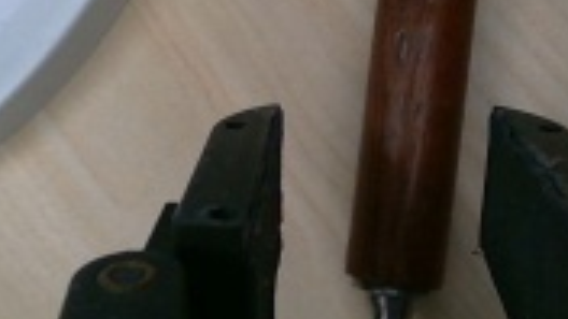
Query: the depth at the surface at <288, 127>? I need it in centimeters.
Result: 13.9cm
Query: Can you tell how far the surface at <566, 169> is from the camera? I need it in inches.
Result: 3.1in
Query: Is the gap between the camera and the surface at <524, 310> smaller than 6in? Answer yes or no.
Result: Yes
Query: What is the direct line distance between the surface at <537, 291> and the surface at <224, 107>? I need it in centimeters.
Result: 7.8cm
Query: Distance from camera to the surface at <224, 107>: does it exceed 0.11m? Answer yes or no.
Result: Yes
